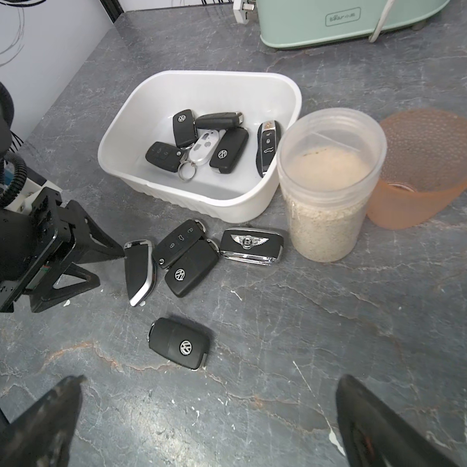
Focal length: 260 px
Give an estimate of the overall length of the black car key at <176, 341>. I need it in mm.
65 millimeters
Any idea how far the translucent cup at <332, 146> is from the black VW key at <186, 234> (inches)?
7.2 inches
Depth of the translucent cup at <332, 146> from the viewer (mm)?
170 millimeters
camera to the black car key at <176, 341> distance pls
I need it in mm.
261 millimeters
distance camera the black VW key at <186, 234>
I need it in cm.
30.9 centimeters
